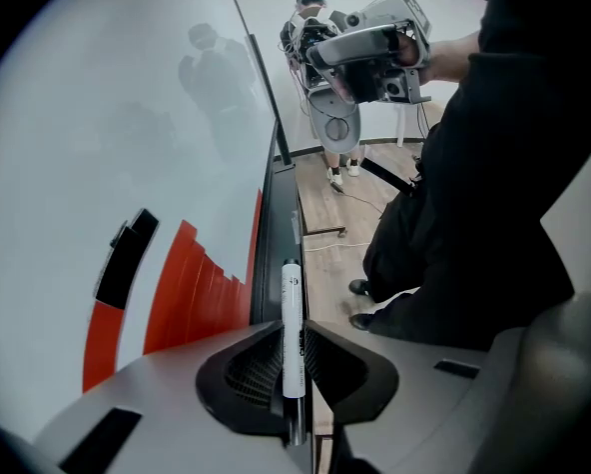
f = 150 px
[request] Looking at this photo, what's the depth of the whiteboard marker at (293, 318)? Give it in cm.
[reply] 10.9
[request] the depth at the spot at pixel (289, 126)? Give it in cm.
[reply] 142.3
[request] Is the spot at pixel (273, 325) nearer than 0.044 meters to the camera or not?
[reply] no
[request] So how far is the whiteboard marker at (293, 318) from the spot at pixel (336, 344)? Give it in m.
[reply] 0.047
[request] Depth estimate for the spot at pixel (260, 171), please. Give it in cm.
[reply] 21.5
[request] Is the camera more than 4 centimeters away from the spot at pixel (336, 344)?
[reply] yes
